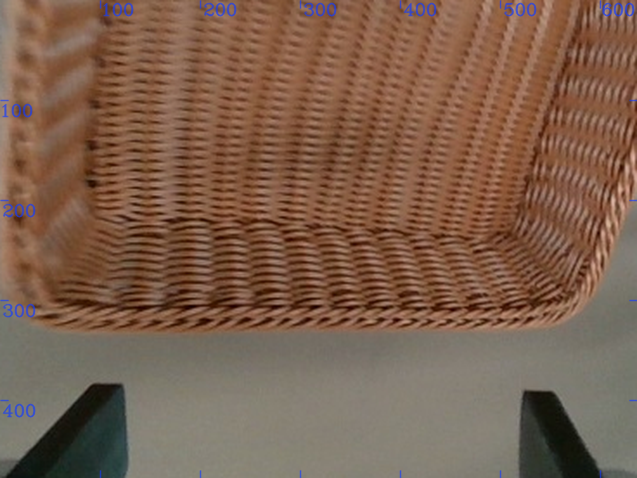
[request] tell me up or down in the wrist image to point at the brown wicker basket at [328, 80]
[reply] up
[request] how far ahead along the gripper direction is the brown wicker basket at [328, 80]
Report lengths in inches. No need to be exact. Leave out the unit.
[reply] 8
